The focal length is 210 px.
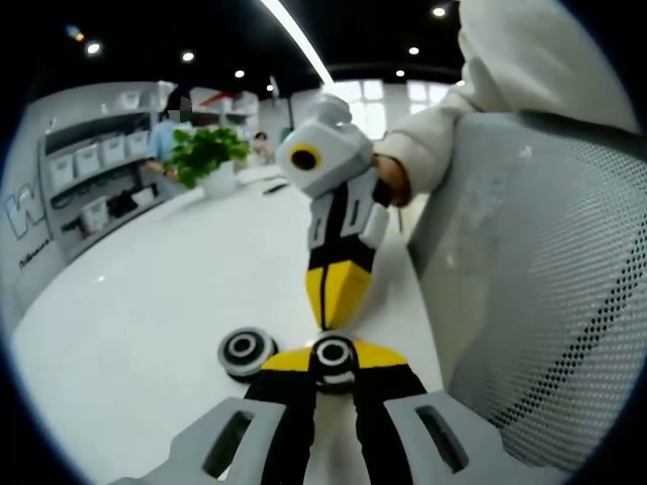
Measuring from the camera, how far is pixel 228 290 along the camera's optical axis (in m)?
0.218

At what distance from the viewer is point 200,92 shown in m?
2.510

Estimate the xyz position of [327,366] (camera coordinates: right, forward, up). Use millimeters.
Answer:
(-1, 112, -69)

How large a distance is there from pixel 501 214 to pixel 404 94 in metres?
5.309

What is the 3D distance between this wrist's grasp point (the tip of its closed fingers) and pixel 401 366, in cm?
4.4

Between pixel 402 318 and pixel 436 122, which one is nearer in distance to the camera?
pixel 402 318

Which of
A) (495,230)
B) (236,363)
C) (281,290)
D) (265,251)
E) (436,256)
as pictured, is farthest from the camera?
(265,251)

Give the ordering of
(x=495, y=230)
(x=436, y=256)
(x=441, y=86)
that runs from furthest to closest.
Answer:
(x=441, y=86), (x=436, y=256), (x=495, y=230)

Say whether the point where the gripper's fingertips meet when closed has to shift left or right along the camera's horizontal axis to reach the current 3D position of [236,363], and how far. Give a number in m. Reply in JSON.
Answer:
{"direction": "left", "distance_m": 0.064}

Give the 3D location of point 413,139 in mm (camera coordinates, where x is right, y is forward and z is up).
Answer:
(104, 224, 131)

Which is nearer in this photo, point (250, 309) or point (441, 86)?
point (250, 309)

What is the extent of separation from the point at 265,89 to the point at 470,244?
5.603 m

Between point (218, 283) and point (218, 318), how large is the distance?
64 mm

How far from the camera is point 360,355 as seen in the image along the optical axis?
98 mm

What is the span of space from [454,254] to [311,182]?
0.168 metres

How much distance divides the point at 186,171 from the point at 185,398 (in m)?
0.772

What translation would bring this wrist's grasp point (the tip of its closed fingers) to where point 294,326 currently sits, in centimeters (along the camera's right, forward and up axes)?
(-3.1, 5.2, -0.7)

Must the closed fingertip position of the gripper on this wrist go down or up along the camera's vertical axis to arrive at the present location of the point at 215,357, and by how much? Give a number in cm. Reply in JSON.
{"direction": "down", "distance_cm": 2.9}

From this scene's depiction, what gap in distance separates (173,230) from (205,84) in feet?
13.224

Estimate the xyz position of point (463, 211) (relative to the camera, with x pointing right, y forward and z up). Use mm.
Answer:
(151, 206, 40)

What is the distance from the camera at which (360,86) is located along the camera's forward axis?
3.936 metres

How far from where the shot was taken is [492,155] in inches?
6.24

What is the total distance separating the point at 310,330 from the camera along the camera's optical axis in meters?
0.163

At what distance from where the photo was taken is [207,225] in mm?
434

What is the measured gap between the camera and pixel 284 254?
280 mm

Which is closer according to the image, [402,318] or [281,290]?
[402,318]

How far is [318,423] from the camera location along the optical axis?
3.70 inches
